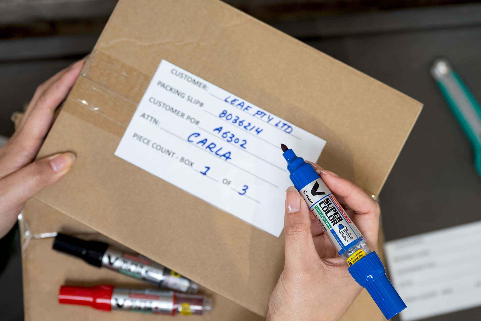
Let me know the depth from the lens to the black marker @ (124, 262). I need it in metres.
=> 0.35 metres
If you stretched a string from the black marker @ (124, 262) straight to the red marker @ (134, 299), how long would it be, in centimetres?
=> 3 centimetres
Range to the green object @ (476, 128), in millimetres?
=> 460 millimetres
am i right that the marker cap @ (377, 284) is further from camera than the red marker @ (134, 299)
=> no
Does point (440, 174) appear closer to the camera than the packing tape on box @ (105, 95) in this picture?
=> no
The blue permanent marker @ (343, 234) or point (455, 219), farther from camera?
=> point (455, 219)
